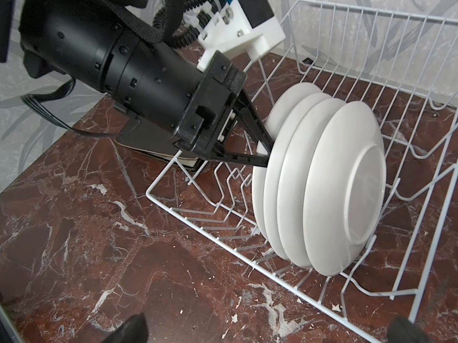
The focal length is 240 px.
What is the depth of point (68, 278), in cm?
42.1
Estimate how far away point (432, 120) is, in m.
0.437
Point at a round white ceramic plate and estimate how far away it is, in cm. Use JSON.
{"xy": [346, 181], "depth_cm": 24.5}
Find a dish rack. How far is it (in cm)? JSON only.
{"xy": [411, 63], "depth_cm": 47.0}
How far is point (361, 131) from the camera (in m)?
0.260
